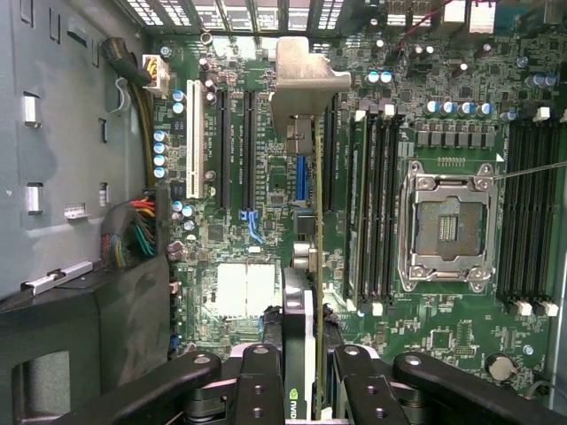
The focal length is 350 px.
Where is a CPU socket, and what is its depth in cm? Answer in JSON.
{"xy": [447, 226], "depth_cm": 27.2}
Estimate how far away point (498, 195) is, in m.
0.271
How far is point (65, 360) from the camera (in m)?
0.150
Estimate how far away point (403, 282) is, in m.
0.277
